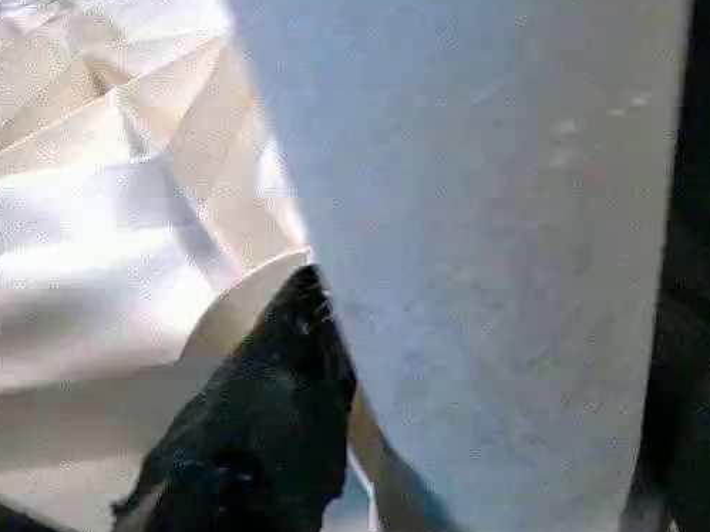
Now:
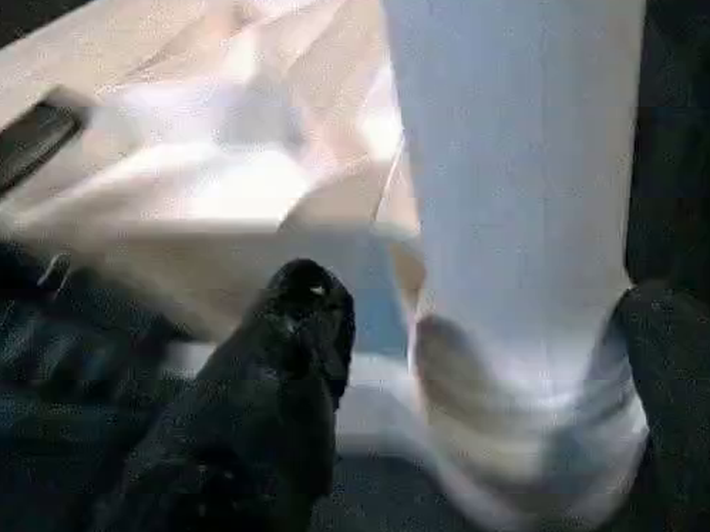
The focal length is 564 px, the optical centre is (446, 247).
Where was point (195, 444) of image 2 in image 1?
on the gripper
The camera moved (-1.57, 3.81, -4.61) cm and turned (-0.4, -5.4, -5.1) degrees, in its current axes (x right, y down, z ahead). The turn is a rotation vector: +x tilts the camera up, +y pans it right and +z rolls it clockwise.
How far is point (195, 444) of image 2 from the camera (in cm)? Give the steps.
In image 1: it moves with the camera, so can't triangulate
Depth by eye ~ 6.7 cm
